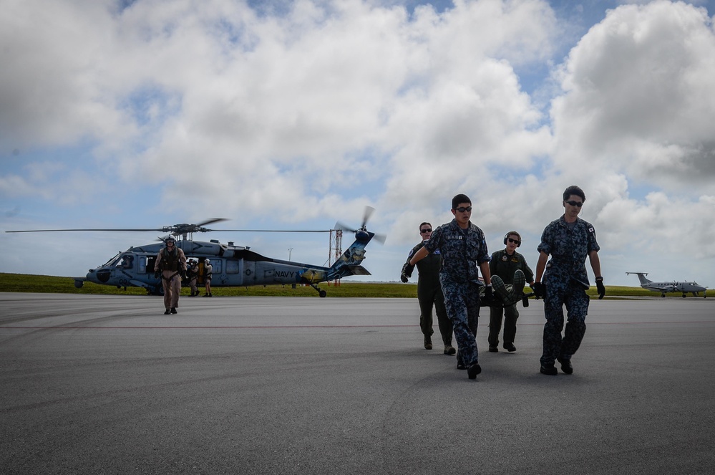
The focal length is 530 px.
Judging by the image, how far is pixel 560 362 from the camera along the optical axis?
5637 mm

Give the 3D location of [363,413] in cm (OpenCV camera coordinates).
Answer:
(4, 122, 369)

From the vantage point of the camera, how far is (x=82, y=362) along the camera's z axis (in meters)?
5.64

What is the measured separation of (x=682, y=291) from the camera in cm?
7650

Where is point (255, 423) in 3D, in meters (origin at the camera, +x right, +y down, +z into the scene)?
(-0.65, 1.19, 3.40)

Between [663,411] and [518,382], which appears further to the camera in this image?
[518,382]

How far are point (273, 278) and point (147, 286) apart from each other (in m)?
6.69

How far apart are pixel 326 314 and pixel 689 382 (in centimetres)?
981

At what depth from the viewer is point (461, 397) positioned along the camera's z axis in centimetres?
425

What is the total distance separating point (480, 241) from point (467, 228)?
0.68ft

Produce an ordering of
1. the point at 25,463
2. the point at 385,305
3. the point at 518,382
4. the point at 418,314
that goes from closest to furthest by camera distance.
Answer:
the point at 25,463 → the point at 518,382 → the point at 418,314 → the point at 385,305

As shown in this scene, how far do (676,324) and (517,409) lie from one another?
1122 cm

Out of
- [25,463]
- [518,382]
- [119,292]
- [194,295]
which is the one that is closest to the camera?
[25,463]

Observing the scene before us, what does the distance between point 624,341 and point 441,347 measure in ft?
10.5

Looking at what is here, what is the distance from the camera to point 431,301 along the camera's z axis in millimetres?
7543

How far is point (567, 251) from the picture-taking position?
5.74 m

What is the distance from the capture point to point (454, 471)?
2.61 m

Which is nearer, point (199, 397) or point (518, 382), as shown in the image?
point (199, 397)

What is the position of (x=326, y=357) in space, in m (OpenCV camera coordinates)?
(-0.37, 1.42, 6.31)

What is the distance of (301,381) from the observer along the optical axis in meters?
4.78

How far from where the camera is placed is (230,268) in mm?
28953

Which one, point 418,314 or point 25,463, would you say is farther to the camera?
point 418,314

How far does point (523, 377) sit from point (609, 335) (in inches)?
208
